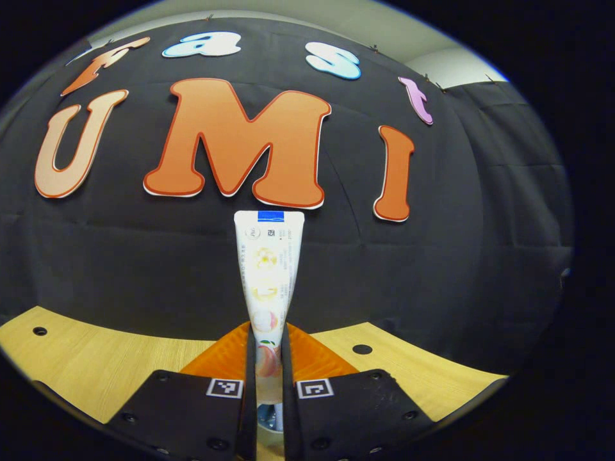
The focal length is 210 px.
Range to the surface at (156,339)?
35.2cm.
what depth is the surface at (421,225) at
66.9cm.
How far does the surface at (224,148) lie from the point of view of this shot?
35.4cm.
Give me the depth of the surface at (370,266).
59.1cm.
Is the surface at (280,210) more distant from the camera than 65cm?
No.
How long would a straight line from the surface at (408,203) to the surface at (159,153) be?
69.9cm.
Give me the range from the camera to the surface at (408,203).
61.3cm.
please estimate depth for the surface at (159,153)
30.2cm.
